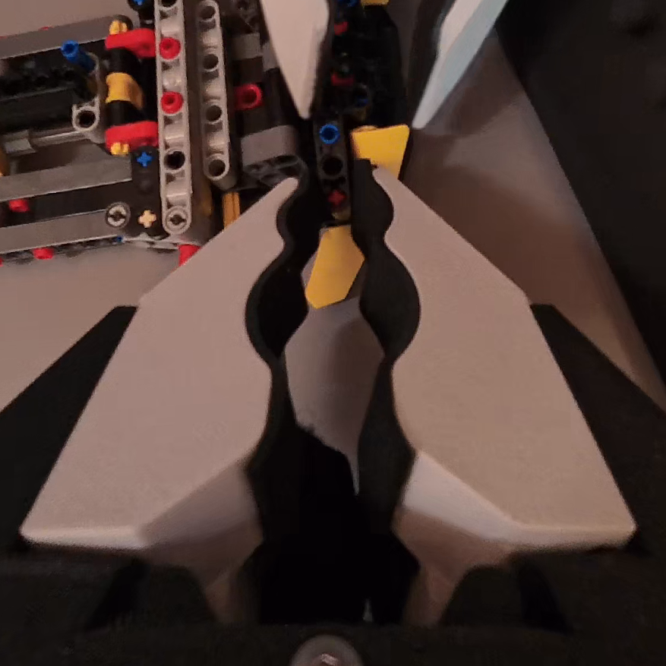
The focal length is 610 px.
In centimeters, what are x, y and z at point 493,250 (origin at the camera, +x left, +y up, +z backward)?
(-4.3, 2.4, -16.1)

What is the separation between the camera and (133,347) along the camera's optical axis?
9.0cm

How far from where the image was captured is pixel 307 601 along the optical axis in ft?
0.516

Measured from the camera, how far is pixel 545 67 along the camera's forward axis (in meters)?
0.152

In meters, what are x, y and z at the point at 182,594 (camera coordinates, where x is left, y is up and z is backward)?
(0.014, -0.024, -0.062)

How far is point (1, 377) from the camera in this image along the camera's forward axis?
0.180 meters

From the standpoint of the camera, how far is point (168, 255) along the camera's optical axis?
177mm

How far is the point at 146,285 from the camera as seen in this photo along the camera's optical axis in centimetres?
17.7

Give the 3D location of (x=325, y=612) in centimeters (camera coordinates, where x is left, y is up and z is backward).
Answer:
(0.2, -6.4, -15.7)

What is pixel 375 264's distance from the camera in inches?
4.17

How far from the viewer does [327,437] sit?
0.534ft

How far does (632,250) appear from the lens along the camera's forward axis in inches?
5.65
